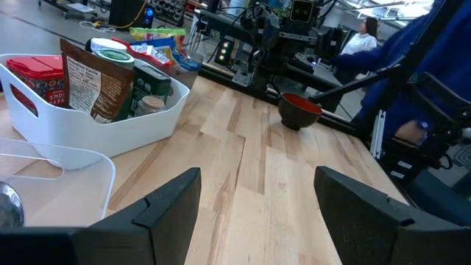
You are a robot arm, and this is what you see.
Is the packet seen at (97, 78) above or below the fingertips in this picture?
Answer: In the picture, the packet seen at (97, 78) is above the fingertips.
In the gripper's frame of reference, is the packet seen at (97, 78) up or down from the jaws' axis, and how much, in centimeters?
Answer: It's 2.4 centimeters up.
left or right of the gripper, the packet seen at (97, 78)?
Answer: Confirmed: left.
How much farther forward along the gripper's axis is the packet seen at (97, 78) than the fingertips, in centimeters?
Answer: Approx. 17.7 centimeters.
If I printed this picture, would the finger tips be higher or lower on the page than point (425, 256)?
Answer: In the picture, the finger tips appear higher than point (425, 256).
